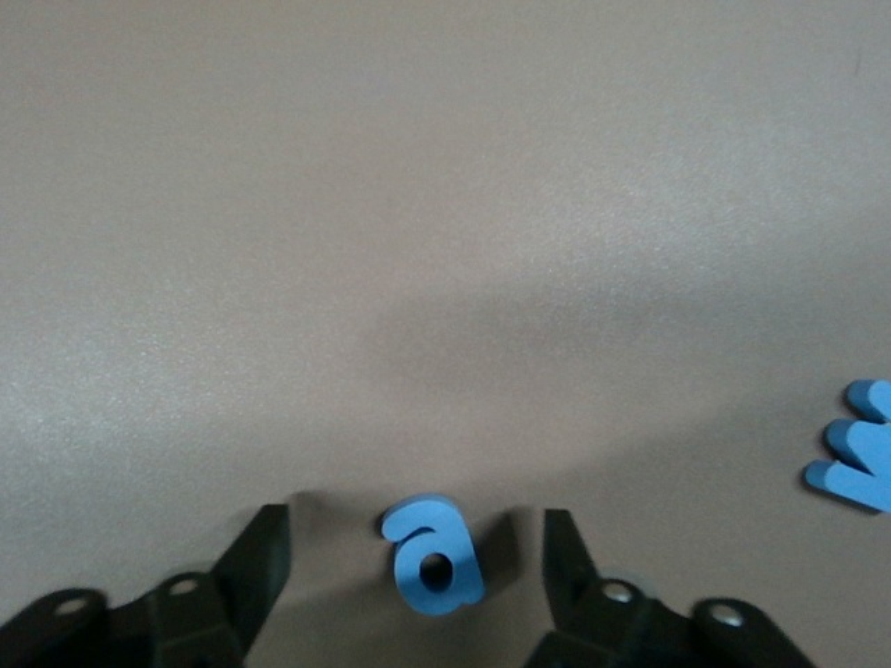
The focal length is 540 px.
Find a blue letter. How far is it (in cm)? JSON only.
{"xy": [425, 525], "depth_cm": 15.4}
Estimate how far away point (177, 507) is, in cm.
15.6
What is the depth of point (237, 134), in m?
0.160
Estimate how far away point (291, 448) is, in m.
0.159
